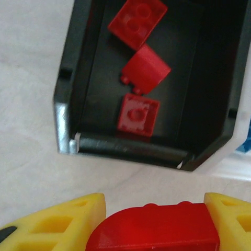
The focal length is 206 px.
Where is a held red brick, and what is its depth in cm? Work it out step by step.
Pixel: (154, 230)
Edge pixels: (98, 226), (214, 226)
Apparent span = 214 - 98 = 116 px
Real span ≈ 4.2 cm
Depth = focal length * real span / apparent span = 206 * 4.2 / 116 = 7.5 cm
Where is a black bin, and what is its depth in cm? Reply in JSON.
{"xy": [129, 148], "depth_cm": 16.6}
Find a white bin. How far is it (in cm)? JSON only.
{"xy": [249, 168], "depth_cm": 19.5}
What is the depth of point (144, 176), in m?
0.215
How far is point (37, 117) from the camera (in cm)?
18.7
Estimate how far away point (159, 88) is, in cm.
20.9
